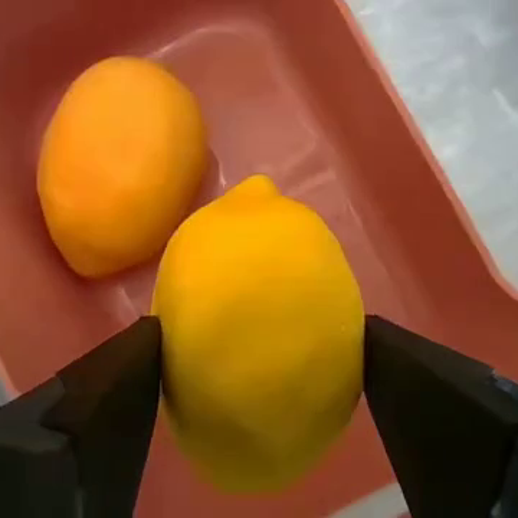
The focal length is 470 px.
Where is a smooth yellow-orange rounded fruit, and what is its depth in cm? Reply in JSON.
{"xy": [124, 138], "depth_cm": 15.2}
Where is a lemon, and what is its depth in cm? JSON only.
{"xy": [256, 297], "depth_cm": 9.1}
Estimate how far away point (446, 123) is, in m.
0.20
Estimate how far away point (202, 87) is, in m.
0.20
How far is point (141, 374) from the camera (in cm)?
8.7
